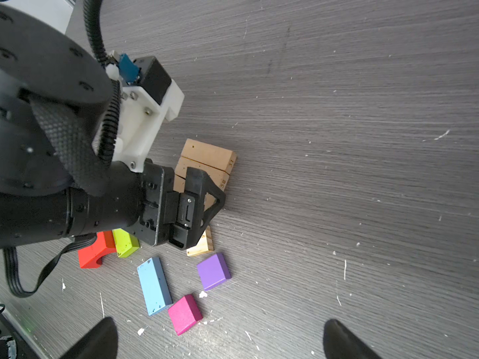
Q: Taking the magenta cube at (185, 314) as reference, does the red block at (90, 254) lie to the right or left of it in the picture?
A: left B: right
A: A
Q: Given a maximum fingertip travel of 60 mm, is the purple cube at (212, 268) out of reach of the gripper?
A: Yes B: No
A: A
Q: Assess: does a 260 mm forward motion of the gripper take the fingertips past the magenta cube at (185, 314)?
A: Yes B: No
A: A
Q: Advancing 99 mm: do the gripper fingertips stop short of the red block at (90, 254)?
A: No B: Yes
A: B
